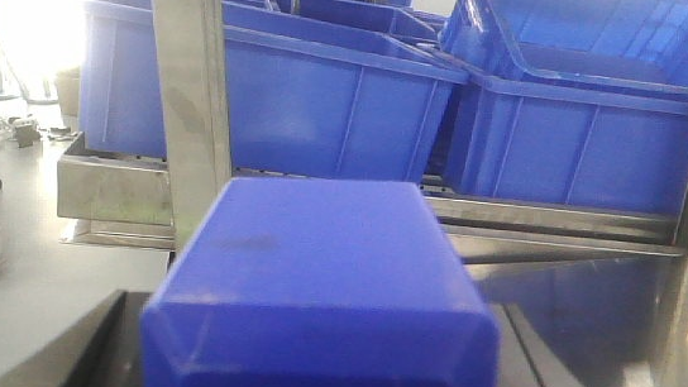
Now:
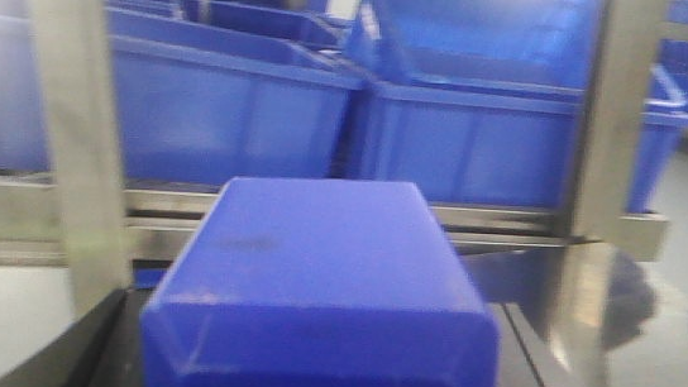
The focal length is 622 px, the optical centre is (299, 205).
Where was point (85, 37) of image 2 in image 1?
[203, 26]
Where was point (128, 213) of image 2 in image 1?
hidden
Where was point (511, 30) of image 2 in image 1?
[622, 25]
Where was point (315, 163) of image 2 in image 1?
[416, 158]
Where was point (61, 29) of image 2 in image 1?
[181, 18]
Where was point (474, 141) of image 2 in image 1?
[586, 140]
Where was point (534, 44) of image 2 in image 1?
[646, 40]
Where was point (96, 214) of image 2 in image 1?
[203, 200]
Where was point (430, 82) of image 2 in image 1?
[542, 78]
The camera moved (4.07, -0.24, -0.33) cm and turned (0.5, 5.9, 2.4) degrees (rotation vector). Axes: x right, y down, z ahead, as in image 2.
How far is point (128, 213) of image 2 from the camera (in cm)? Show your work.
Same point in image 1: hidden, so can't triangulate
Depth by eye ≈ 69.1 cm
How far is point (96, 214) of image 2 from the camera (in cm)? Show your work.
Same point in image 1: (203, 200)
Lens distortion: small
Without the rotation = (203, 200) rotated by (-0.5, -5.9, -2.4) degrees = (136, 211)
Parallax in x = 136 - 96 = 40 px
Pixels from centre = 136 - 299 = -163 px
Depth = (focal length · move right - pixels from centre · move ahead) / parallax = (622 · 4.07 - (-163) · (-0.33)) / 40 = (2531.54 - 53.79) / 40 = 2477.75 / 40 = 61.9 cm
